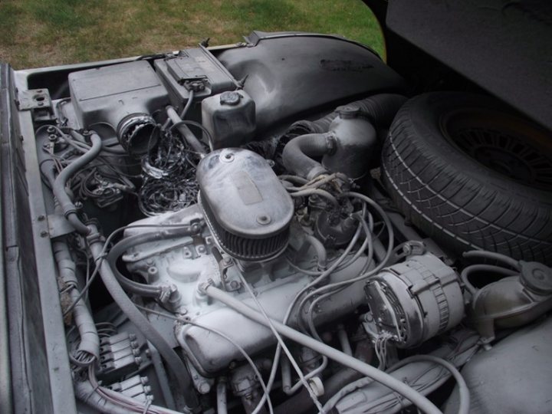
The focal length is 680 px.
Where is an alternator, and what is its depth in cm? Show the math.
Position in the image: (414, 300)
Edge pixels: (366, 320), (459, 284)
Apparent span = √((459 - 366)² + (320 - 284)²) = 100 px
Physical span ≈ 18.3 cm
Distance from the camera = focal length × physical span / apparent span = 680 × 18.3 / 100 = 124.4 cm
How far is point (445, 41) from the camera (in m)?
1.301
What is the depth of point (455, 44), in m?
1.285
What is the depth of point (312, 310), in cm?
134.0
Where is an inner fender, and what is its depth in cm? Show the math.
Position in the image: (305, 74)
Edge pixels: (221, 62), (403, 80)
Apparent span = √((403 - 221)² + (80 - 62)²) = 183 px
Physical span ≈ 48.4 cm
Distance from the camera = focal length × physical span / apparent span = 680 × 48.4 / 183 = 179.8 cm
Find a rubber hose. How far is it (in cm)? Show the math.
Position in the image: (143, 323)
Edge pixels: (90, 227), (198, 406)
Apparent span = √((198 - 90)² + (406 - 227)²) = 209 px
Physical span ≈ 39.3 cm
Distance from the camera = focal length × physical span / apparent span = 680 × 39.3 / 209 = 127.9 cm
